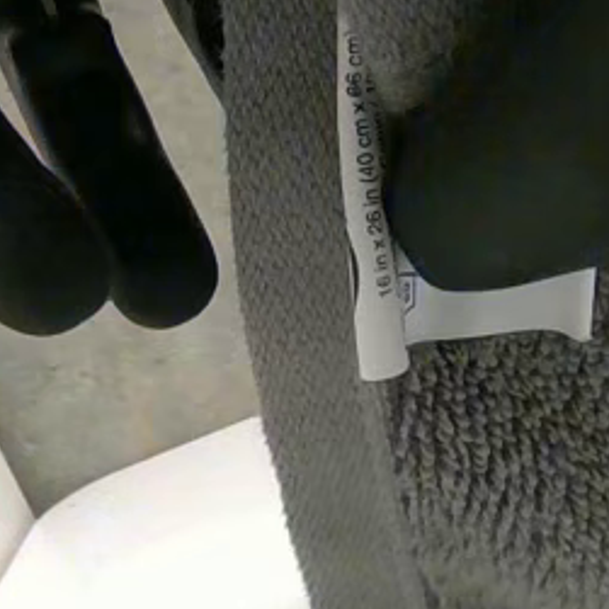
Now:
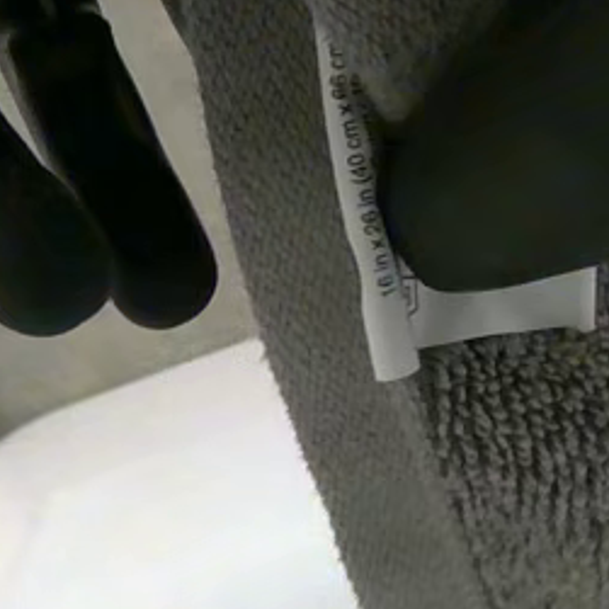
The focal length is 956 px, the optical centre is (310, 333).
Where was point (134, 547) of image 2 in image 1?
out of view
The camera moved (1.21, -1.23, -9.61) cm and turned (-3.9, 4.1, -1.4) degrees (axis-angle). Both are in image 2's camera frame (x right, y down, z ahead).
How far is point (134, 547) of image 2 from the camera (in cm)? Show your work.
Same point in image 1: out of view, so can't triangulate
Estimated depth ~ 46.8 cm
